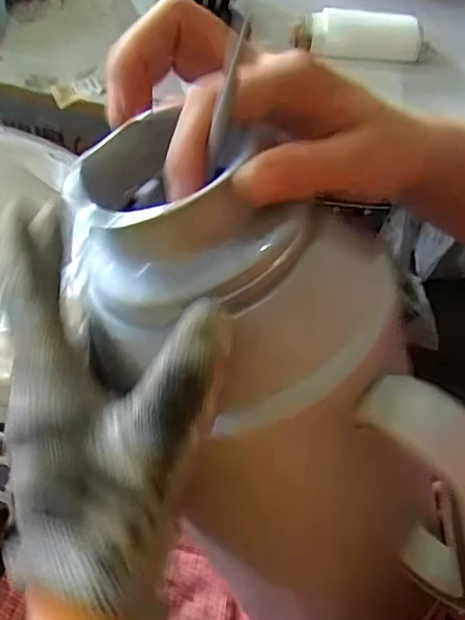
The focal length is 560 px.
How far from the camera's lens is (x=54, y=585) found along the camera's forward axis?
0.182 m

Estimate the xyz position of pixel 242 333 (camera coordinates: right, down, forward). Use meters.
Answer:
(0.003, 0.009, 0.206)

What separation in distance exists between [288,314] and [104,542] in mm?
102

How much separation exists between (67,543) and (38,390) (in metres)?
0.052

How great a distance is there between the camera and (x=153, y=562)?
19.0 centimetres

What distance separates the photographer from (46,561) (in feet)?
0.607

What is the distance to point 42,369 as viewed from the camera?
19.6cm

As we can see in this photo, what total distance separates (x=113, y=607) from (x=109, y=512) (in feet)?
0.095

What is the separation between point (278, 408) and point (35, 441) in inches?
3.48

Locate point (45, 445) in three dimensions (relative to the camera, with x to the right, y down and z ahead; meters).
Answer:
(-0.065, 0.047, 0.192)

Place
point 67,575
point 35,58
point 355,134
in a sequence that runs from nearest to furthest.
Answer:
point 67,575 < point 355,134 < point 35,58

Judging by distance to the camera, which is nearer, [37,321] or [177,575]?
[37,321]

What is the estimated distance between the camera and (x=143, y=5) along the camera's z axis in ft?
2.185

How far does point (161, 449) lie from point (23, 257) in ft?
0.310

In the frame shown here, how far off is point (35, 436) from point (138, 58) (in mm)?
146

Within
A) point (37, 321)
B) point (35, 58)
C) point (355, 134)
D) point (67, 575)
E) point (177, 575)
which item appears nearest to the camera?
point (67, 575)

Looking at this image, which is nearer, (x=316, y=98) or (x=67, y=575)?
(x=67, y=575)

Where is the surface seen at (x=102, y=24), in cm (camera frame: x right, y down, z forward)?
(-16.3, -35.7, 67.7)

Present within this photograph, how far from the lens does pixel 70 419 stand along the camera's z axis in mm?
194

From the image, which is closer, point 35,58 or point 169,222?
point 169,222

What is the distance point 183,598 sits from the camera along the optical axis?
40.5 centimetres

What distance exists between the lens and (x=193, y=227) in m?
0.195

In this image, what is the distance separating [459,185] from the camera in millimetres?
303
